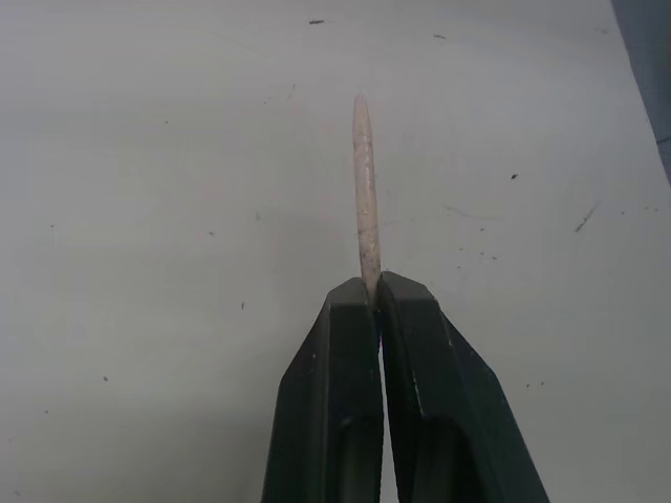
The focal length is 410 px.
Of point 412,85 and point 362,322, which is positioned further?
point 412,85

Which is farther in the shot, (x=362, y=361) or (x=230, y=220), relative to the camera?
(x=230, y=220)

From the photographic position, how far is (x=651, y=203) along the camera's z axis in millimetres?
173

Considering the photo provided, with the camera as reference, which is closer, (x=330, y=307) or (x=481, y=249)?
(x=330, y=307)

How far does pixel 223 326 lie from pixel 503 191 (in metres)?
0.119

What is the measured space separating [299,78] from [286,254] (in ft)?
0.294

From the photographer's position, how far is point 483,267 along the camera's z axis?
14.8cm

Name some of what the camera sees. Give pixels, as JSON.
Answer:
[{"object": "lace", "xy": [364, 190]}]

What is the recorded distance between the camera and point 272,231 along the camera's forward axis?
147 mm

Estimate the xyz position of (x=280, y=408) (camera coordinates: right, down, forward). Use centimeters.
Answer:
(-0.9, 2.4, 6.4)

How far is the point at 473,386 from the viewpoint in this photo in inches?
2.49

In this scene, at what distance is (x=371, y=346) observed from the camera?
0.067 m

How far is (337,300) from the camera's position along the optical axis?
0.259 ft

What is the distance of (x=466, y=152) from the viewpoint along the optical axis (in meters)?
0.173

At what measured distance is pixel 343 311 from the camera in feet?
0.245

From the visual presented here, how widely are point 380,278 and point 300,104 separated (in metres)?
0.113

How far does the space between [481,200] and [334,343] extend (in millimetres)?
116

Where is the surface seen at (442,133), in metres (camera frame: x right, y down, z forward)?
(0.046, -0.050, 0.177)
